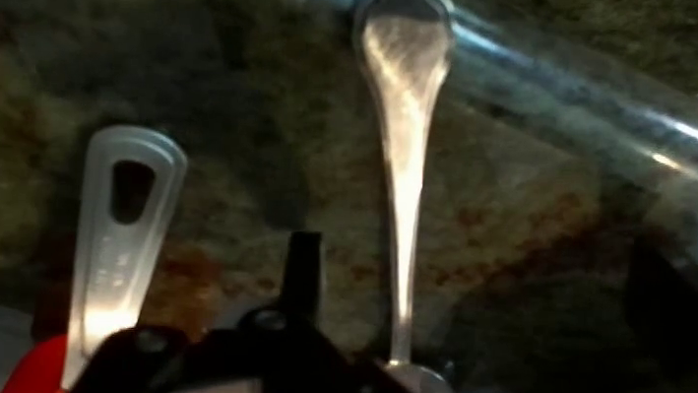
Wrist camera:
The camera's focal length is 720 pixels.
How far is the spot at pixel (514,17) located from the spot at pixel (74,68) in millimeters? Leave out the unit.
91
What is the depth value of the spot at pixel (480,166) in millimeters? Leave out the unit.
159
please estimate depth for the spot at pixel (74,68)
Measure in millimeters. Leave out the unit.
141
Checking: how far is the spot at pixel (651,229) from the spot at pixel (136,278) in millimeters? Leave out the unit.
119
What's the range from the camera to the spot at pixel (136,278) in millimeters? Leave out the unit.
158
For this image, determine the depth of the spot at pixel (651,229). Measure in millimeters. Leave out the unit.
172
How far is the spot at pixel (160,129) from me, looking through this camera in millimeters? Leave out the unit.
151
